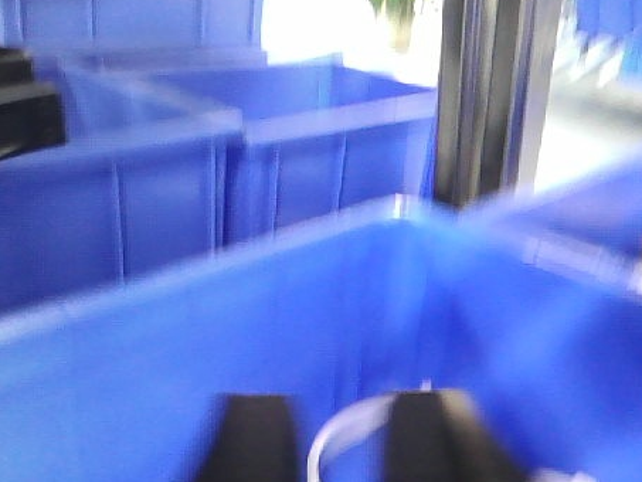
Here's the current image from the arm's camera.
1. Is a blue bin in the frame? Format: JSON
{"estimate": true}
